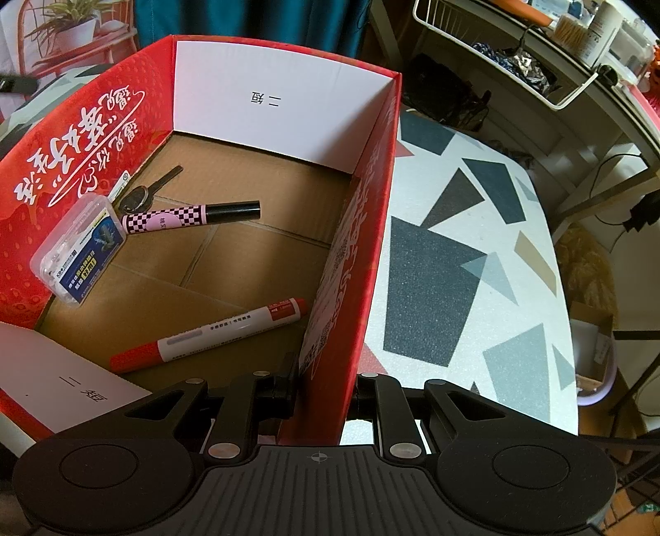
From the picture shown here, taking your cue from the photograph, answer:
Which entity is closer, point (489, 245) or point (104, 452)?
point (104, 452)

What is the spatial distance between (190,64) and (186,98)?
0.043 m

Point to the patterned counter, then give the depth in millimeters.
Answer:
(474, 268), 282 millimeters

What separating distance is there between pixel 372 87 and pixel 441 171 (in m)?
0.179

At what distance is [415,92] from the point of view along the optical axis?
2.363 feet

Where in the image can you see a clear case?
(78, 252)

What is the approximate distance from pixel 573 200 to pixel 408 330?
1300 millimetres

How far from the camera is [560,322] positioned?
277 millimetres

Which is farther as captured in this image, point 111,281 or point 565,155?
point 565,155

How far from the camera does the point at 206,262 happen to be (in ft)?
0.719

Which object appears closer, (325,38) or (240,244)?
(240,244)

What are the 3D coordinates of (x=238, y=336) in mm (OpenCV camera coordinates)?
(-51, 33, 189)

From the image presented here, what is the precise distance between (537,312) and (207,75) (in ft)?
1.378

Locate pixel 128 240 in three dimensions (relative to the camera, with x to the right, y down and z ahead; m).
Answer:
(-0.156, -0.037, 0.214)

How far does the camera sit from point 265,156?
28.7 centimetres

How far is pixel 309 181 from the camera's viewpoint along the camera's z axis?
27.9 centimetres

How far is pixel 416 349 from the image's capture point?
8.87 inches

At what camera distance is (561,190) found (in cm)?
96.8

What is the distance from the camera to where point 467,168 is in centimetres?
37.6
